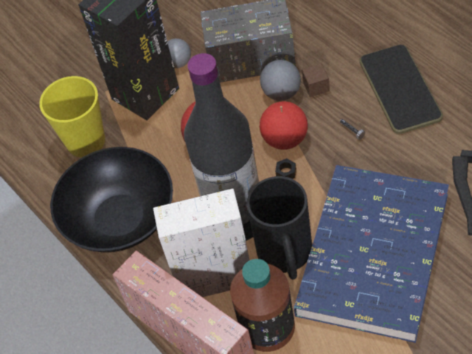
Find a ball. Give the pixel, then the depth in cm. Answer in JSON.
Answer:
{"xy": [280, 80], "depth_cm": 133.2}

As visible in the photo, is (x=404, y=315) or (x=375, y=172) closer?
(x=404, y=315)

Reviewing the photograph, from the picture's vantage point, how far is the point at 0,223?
7.288 feet

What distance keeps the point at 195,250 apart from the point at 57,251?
1099 mm

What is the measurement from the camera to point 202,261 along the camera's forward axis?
3.752 feet

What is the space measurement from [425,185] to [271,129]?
0.696 ft

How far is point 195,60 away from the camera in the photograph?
1.033 meters

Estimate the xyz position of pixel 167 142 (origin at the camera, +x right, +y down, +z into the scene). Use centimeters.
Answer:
(-9.6, -4.8, 135.8)

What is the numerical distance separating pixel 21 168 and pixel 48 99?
0.111 meters

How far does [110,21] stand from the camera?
1233mm

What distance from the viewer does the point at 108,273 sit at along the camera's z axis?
4.094 ft

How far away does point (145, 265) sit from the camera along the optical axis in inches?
44.72

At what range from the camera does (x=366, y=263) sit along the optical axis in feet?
3.886

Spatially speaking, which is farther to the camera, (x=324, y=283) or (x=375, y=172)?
(x=375, y=172)

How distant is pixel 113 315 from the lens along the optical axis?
2.051m

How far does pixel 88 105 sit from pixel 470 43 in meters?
0.546

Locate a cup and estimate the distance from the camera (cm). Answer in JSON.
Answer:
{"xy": [71, 105], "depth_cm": 135.5}

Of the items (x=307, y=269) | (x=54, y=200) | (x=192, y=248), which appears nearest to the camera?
(x=192, y=248)

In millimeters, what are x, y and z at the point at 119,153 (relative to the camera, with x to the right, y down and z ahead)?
(-155, -32, 1305)
